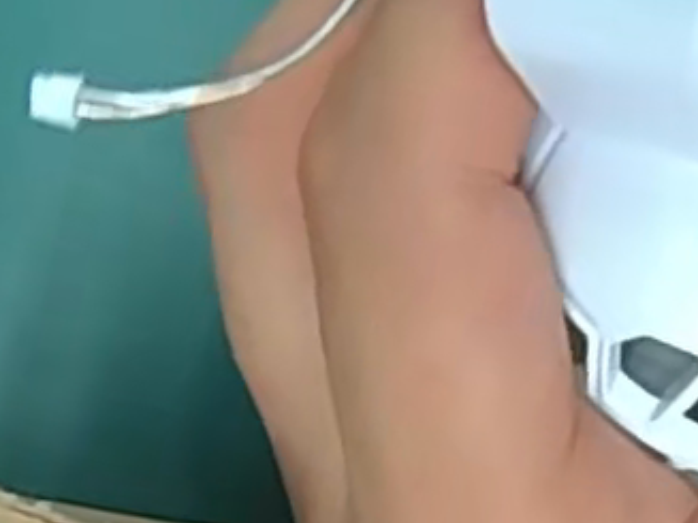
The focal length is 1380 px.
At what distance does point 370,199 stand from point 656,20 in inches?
1.05

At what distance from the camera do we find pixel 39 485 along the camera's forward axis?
0.615 feet

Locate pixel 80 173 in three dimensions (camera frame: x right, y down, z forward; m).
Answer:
(-0.040, -0.013, 0.204)

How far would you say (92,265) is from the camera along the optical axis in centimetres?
20.2

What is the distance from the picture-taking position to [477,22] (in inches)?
4.48

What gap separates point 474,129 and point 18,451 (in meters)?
0.101

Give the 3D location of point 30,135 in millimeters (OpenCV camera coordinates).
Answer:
(-48, -19, 204)

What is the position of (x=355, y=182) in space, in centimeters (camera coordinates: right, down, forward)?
(0.0, -0.7, 11.7)

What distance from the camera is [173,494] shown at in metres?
0.190

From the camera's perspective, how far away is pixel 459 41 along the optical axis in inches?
4.48

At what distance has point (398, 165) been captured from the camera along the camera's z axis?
0.115 meters

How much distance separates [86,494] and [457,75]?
99mm

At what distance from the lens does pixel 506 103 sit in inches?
4.52

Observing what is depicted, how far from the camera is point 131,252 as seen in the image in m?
0.203

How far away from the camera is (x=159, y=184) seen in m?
0.206

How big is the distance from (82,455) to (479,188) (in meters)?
0.096
